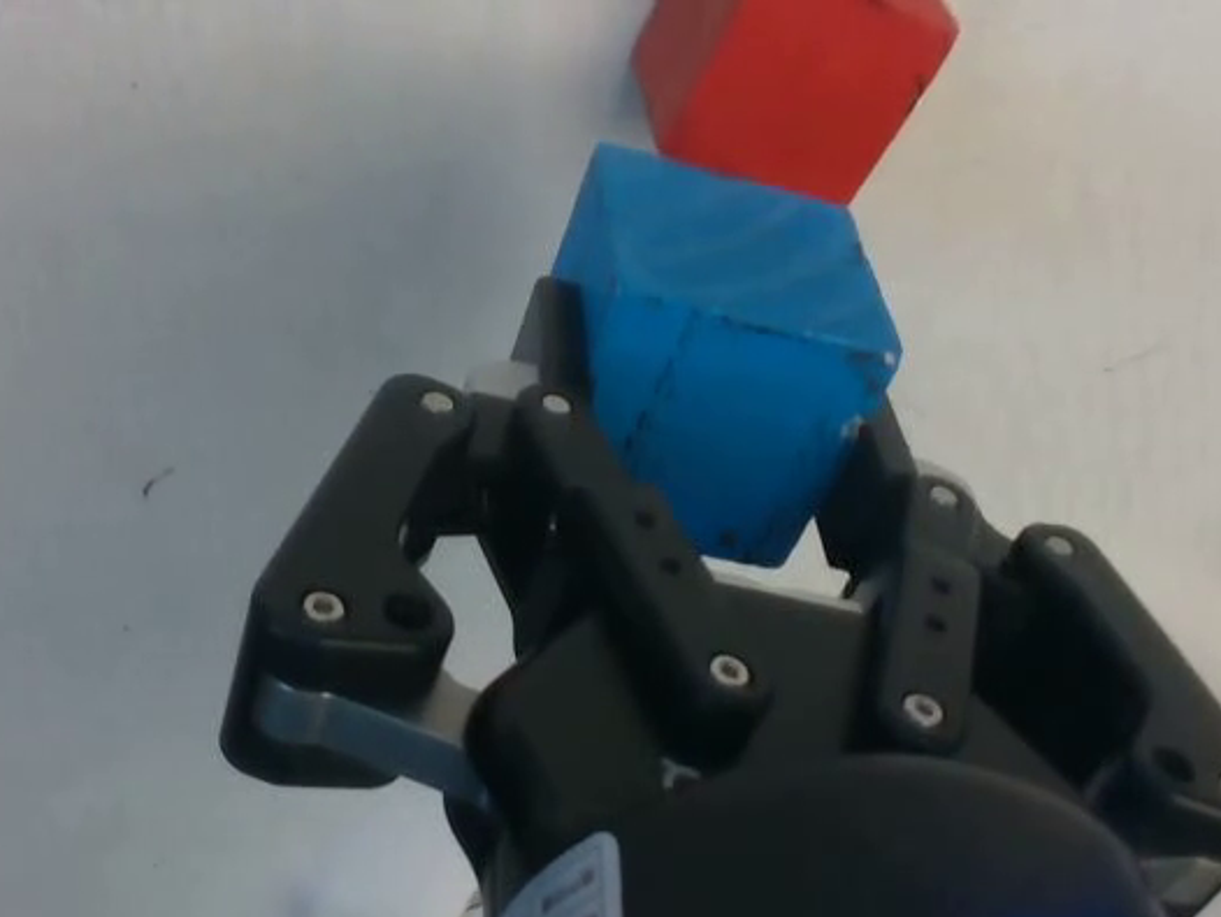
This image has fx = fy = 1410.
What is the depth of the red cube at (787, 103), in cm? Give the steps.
True span ≈ 6.0 cm
Opposite edges: (644, 103), (915, 103)
Apparent span = 915 - 644 = 271 px
Depth = focal length · true span / apparent span = 1410 · 6.0 / 271 = 31.2 cm
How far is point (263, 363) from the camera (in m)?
0.408
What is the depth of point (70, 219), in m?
0.372
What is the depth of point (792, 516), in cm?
23.4
